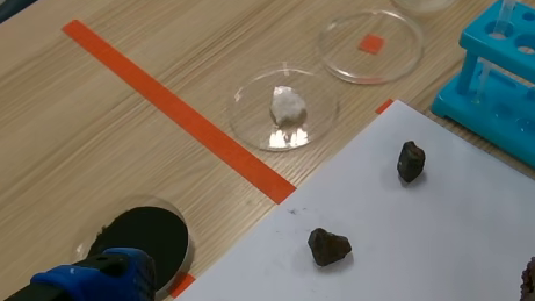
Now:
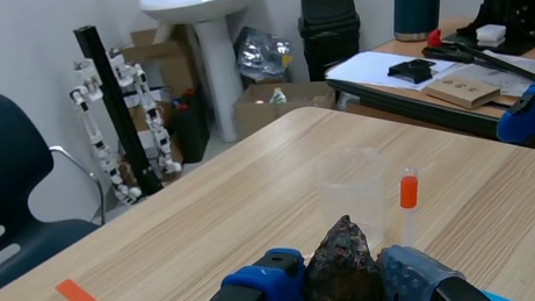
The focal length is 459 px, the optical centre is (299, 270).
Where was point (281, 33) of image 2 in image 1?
out of view
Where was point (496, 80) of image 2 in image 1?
out of view
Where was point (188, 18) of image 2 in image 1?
out of view
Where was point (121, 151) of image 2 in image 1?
out of view
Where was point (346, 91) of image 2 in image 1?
out of view
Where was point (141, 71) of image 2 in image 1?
out of view
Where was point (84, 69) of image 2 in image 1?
out of view
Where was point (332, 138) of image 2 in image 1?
out of view
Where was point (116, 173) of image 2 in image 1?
out of view
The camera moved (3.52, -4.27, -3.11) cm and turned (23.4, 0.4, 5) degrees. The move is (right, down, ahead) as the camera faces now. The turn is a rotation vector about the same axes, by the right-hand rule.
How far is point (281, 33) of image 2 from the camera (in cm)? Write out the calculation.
In image 1: out of view, so can't triangulate
Depth ≈ 234.2 cm
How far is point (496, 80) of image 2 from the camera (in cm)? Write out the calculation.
In image 1: out of view, so can't triangulate
Depth ≈ 79.4 cm
